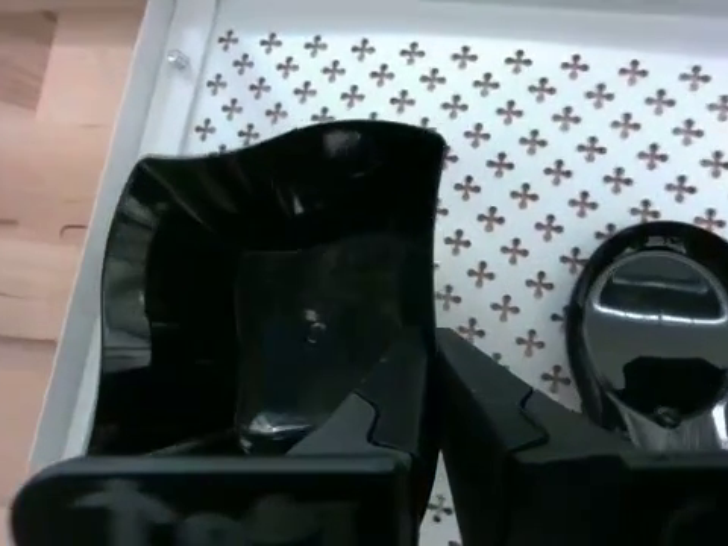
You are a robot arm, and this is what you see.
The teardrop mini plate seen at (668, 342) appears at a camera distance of 0.116 metres.
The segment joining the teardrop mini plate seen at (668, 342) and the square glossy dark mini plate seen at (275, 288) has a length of 0.105 metres.
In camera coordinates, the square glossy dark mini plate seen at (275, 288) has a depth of 0.146 metres.
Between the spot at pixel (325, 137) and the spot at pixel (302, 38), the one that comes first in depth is the spot at pixel (325, 137).
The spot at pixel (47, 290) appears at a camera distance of 0.175 metres.
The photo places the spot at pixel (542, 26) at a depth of 0.141 metres.
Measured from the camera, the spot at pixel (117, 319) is 0.134 metres away.
